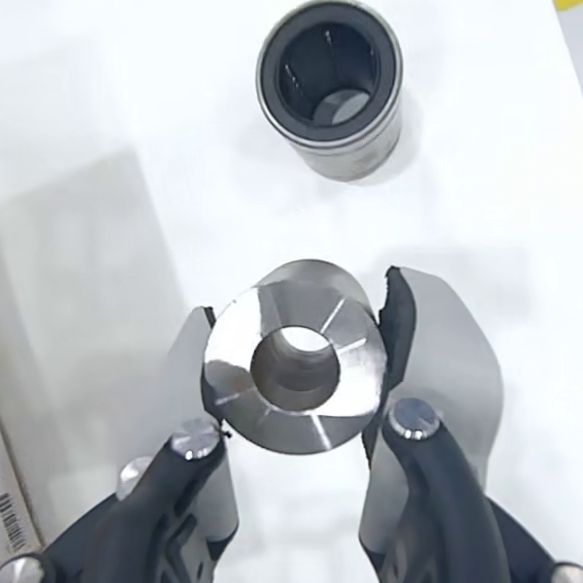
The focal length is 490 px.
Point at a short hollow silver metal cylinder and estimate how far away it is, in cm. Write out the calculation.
Location: (293, 356)
Edge pixels: (265, 277), (322, 450)
Apparent span = sqrt((322 - 265)^2 + (450 - 277)^2) = 182 px
Actual span: about 3.7 cm
Depth = focal length * actual span / apparent span = 490 * 3.7 / 182 = 10.0 cm
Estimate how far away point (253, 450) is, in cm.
26.2
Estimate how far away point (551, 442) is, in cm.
23.1
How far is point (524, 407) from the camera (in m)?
0.232
